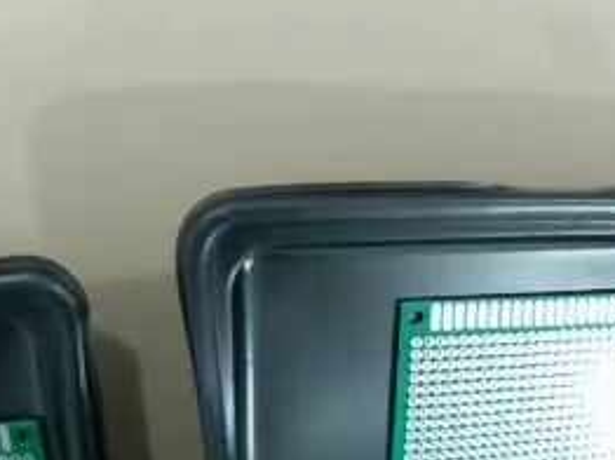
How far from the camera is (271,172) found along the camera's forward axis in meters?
0.155

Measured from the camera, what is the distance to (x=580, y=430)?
0.178 m

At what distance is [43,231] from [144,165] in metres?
0.022

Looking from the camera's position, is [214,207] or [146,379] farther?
[146,379]

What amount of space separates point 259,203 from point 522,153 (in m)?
0.066

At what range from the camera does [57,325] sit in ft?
0.396

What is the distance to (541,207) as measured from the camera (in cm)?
13.3

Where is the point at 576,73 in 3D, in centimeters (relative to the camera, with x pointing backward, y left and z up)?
(-16.2, -5.4, 3.2)

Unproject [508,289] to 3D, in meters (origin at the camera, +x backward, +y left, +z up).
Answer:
(-0.167, -0.040, -0.011)

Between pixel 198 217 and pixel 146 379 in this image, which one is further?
pixel 146 379

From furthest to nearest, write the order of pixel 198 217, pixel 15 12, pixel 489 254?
pixel 489 254
pixel 15 12
pixel 198 217

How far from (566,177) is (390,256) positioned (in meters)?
0.040

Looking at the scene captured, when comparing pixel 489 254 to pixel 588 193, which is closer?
pixel 588 193

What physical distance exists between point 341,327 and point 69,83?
6.8 centimetres

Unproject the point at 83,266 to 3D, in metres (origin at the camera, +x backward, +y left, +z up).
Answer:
(-0.152, 0.041, -0.006)

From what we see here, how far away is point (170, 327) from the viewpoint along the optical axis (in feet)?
0.515

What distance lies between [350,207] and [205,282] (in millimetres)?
24

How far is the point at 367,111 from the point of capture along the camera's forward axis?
0.156 metres

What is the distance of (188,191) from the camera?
15.3 centimetres

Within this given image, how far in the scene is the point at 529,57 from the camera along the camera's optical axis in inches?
6.29

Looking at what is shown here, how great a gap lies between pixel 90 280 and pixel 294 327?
0.129ft

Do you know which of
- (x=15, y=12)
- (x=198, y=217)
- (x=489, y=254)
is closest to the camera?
(x=198, y=217)

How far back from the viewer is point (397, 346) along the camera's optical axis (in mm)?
165
